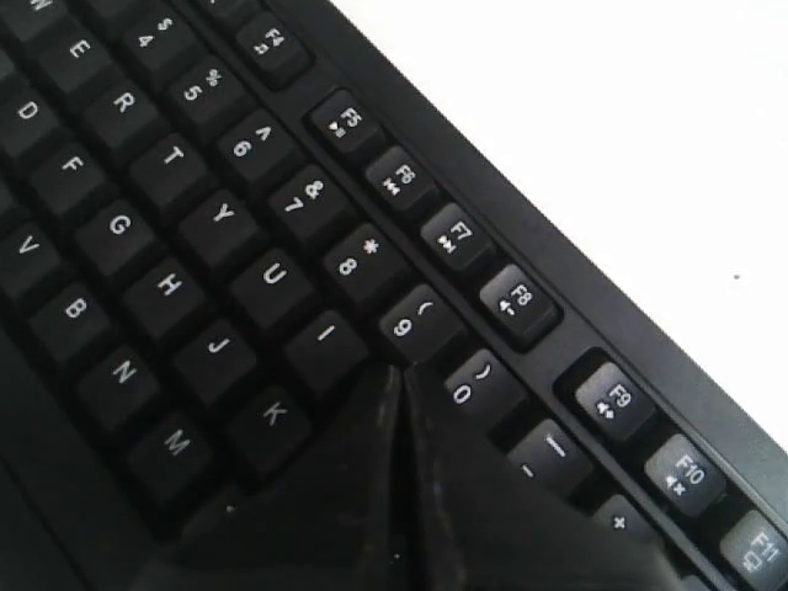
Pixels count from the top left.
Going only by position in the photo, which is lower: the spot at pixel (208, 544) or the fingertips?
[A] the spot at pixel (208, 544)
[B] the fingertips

A

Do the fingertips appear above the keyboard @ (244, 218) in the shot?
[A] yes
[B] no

B

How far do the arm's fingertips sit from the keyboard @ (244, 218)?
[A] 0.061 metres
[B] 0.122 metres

A

